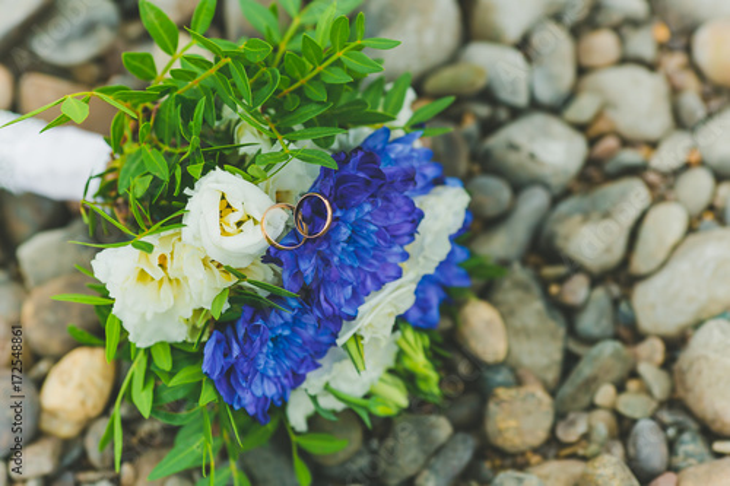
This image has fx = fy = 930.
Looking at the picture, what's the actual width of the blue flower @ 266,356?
Looks like 5.9 centimeters.
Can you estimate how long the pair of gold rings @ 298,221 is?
Around 3.3 centimeters, longest side.
